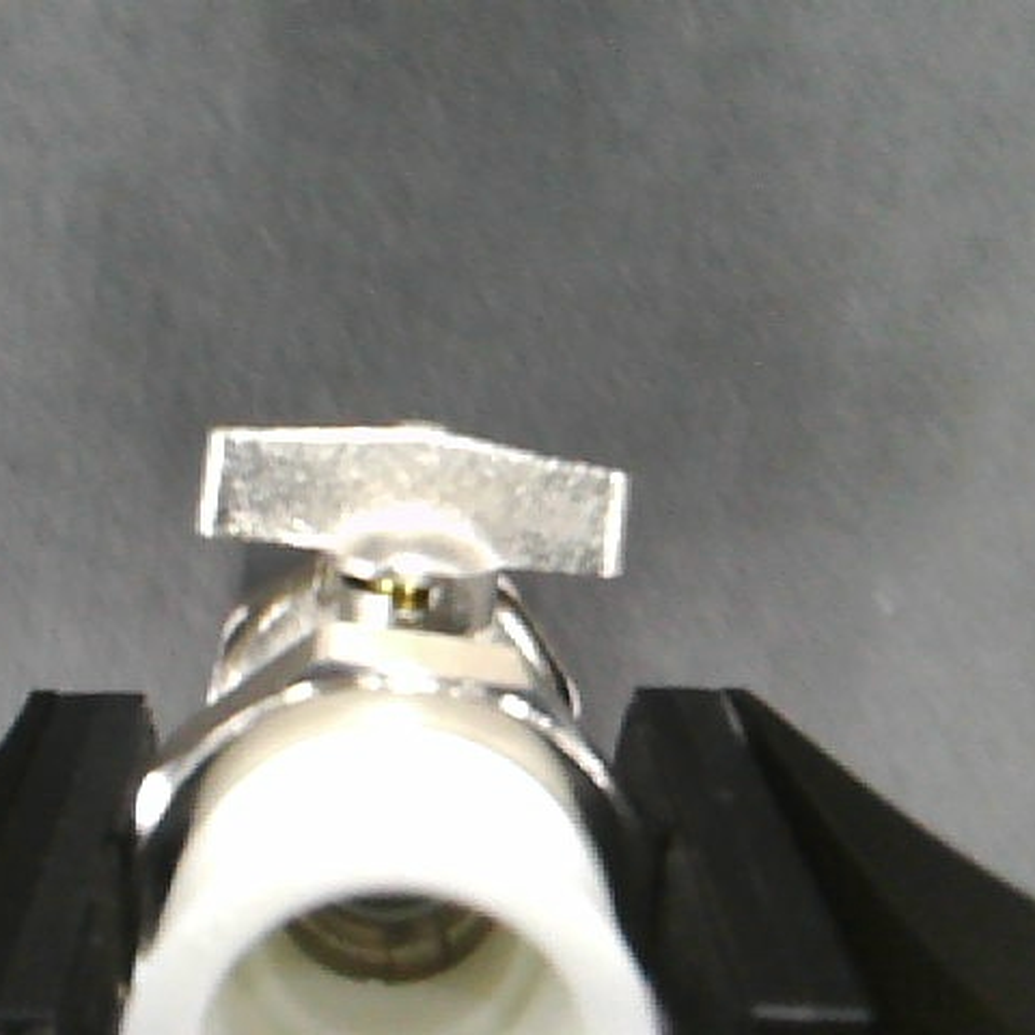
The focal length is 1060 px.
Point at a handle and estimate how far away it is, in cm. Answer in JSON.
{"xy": [415, 503], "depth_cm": 12.5}
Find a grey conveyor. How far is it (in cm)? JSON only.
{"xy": [24, 259], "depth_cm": 17.7}
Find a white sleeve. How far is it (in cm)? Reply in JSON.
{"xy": [389, 852], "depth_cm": 8.7}
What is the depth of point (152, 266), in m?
0.177
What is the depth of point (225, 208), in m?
0.175
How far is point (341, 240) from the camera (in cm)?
17.6
